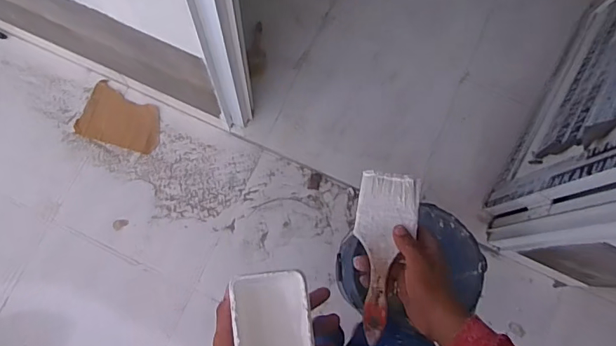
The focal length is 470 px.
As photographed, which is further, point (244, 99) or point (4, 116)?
point (4, 116)

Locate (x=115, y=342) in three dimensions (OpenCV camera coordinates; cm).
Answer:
(-59.4, 52.0, 139.8)

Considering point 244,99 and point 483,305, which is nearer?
point 244,99

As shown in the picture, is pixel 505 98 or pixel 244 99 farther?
pixel 505 98

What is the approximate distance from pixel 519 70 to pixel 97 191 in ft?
4.66

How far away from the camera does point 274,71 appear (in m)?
1.52

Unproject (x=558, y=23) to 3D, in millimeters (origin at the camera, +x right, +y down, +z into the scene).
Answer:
(820, -495, 1609)

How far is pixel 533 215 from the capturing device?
1248mm

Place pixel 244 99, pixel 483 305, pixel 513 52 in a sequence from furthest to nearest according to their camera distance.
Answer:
pixel 513 52 > pixel 483 305 > pixel 244 99

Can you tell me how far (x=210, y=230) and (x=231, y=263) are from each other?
124mm

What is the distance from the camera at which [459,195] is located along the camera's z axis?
1.48 meters

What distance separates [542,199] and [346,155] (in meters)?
0.56

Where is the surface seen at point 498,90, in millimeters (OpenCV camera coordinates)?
(606, -266, 1554)

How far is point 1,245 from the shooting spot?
143.4 cm

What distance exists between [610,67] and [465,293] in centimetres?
67.2

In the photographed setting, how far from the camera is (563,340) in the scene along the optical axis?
1.43m

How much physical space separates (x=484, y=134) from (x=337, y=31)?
57.6 centimetres

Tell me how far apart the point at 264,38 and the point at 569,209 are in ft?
3.27

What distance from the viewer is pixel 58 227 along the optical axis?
1442 mm

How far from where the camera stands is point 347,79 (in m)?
1.53

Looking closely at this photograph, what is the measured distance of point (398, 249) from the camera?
582 mm

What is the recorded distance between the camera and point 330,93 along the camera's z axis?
152.5 centimetres

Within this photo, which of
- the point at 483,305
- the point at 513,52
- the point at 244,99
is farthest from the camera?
the point at 513,52
